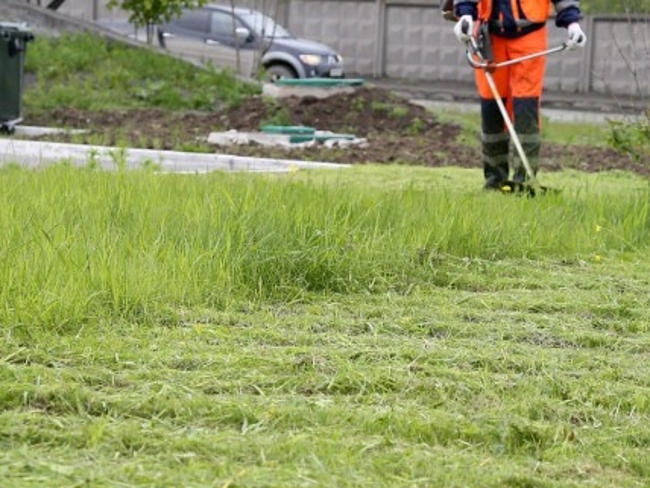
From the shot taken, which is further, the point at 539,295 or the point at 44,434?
the point at 539,295

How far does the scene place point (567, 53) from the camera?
39533 millimetres

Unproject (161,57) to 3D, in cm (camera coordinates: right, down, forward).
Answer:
(-224, -258, 2332)

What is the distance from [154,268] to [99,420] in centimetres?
174

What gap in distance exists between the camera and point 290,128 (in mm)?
17384

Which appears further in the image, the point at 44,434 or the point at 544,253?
the point at 544,253

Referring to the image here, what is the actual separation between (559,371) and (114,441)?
62.5 inches

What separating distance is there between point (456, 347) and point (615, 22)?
35500 mm

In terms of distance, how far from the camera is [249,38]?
31180 millimetres

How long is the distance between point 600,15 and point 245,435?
115ft

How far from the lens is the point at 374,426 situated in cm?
414

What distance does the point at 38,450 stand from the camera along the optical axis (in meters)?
3.72

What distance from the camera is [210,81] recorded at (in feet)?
73.5

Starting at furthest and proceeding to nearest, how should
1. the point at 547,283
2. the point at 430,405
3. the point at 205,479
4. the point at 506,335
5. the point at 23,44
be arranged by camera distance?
the point at 23,44, the point at 547,283, the point at 506,335, the point at 430,405, the point at 205,479

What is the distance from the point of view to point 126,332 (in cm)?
501

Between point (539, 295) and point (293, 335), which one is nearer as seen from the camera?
point (293, 335)

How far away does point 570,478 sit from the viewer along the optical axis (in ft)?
12.7

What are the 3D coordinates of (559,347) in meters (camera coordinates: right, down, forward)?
(0.76, 0.34, 5.34)

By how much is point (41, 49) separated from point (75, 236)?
58.1 feet

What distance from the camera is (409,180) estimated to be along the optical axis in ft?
35.5

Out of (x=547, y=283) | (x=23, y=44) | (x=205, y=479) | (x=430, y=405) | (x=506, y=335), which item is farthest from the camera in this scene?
(x=23, y=44)

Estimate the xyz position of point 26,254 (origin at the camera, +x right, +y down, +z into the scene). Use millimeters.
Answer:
(-992, 37, 5650)

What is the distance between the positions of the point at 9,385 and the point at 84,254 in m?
1.58
